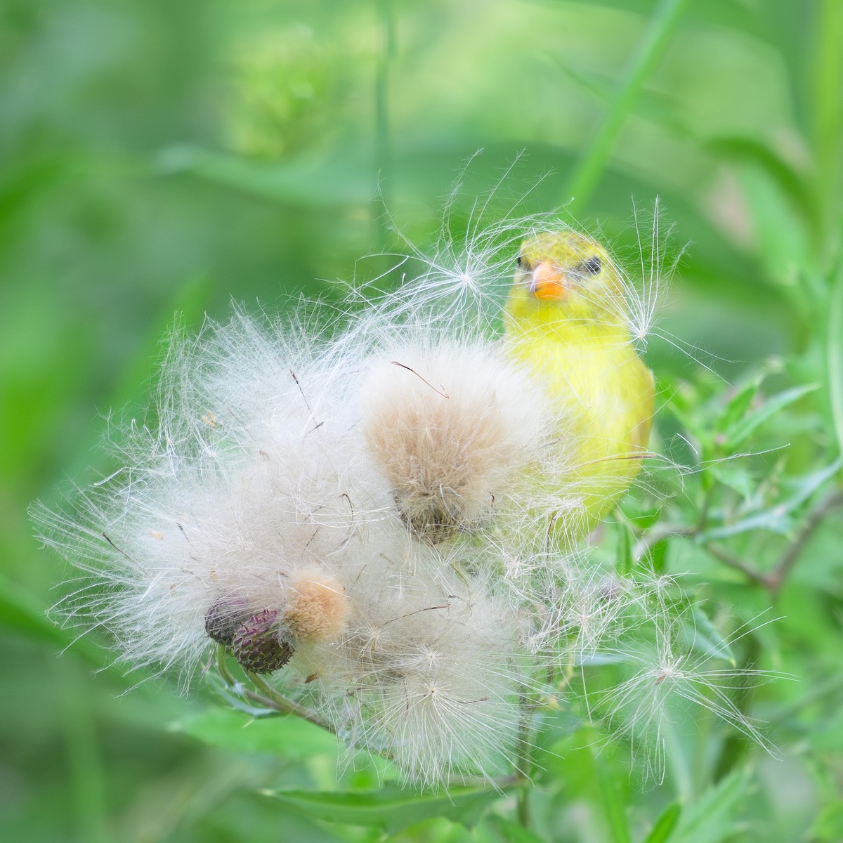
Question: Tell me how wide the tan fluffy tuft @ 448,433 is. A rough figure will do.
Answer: approx. 3 centimeters

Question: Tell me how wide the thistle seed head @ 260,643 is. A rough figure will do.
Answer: approx. 1 centimeter

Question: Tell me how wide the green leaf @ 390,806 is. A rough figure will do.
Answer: approx. 1 centimeter

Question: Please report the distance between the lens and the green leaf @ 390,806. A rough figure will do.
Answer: approx. 30 centimeters

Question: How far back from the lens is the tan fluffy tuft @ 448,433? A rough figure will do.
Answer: approx. 27 centimeters

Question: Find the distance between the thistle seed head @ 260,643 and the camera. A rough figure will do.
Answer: approx. 26 centimeters

